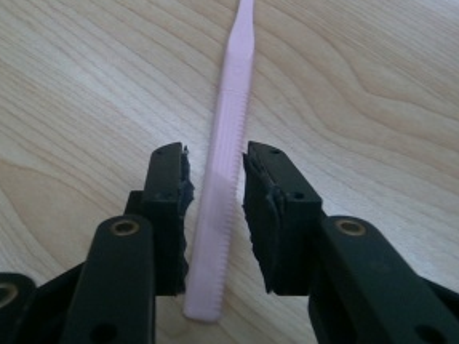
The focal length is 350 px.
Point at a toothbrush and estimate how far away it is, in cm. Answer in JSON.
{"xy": [203, 301], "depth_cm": 12.1}
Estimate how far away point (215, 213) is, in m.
0.133
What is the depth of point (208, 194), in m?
0.136
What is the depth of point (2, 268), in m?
0.131
